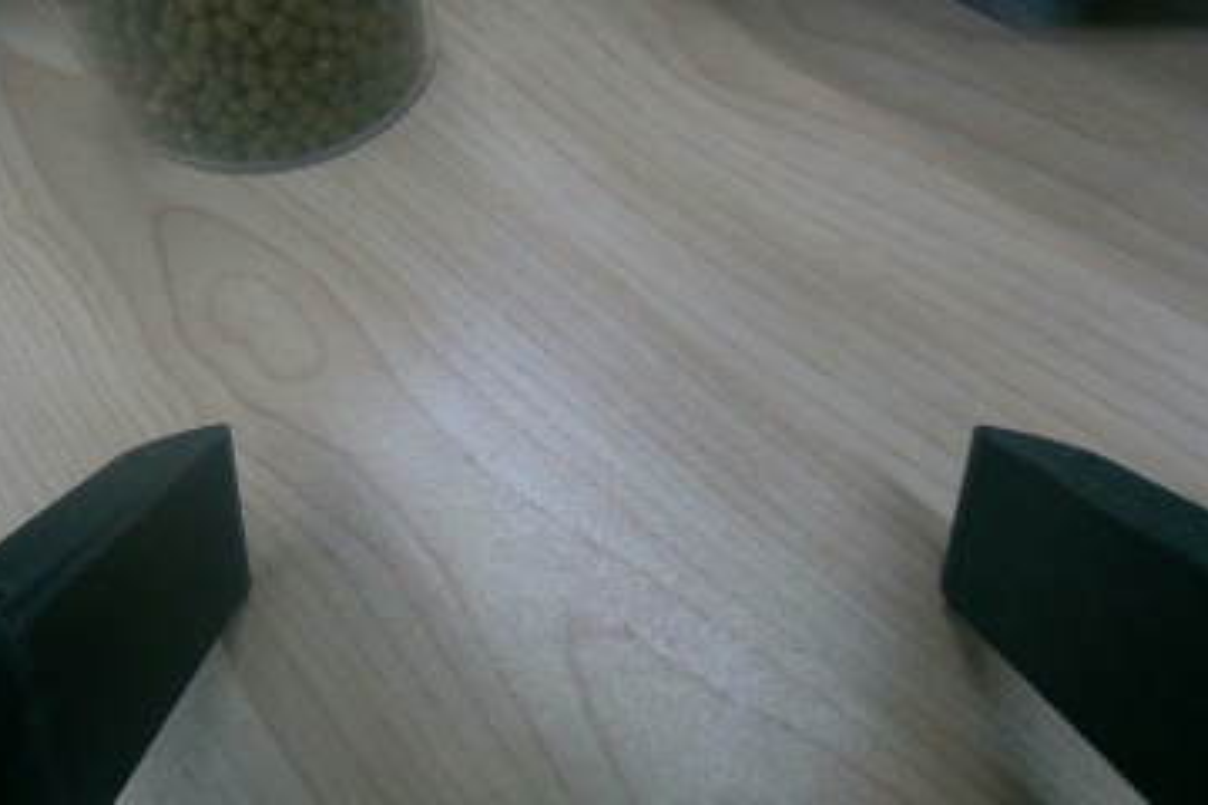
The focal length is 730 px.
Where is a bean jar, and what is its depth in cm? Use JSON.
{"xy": [263, 78], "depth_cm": 10.3}
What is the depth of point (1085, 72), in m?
0.124
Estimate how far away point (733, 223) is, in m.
0.110
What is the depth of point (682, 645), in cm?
8.3
